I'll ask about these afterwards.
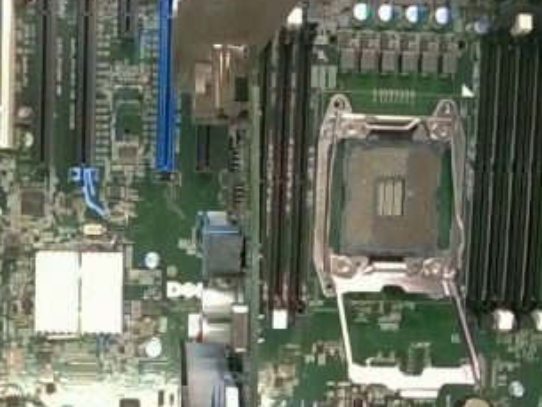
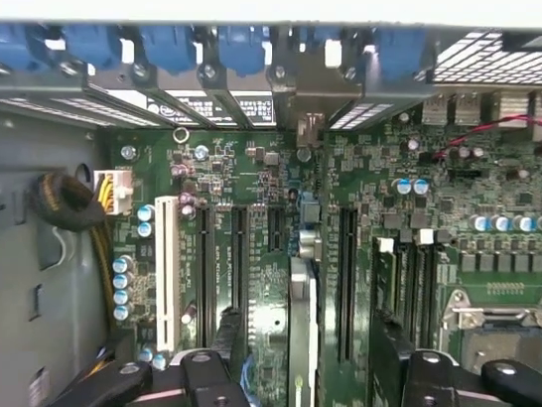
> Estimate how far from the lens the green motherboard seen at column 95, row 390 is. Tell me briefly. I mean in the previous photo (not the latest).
Looks like 0.349 meters.
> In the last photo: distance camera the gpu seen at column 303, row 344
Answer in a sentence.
The depth is 0.161 meters.
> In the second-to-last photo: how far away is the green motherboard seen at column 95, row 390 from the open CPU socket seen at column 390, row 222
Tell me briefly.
roughly 0.174 meters
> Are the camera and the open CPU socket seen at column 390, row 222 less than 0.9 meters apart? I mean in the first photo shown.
Yes
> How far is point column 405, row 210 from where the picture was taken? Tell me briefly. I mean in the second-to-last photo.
0.371 meters or so.
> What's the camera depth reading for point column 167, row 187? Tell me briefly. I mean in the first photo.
Somewhere near 0.353 meters.
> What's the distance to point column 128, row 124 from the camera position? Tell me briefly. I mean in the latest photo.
Roughly 0.202 meters from the viewpoint.
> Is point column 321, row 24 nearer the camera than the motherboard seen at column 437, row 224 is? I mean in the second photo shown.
Yes
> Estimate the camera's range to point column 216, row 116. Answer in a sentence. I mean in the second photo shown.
Point column 216, row 116 sits about 0.181 meters away.
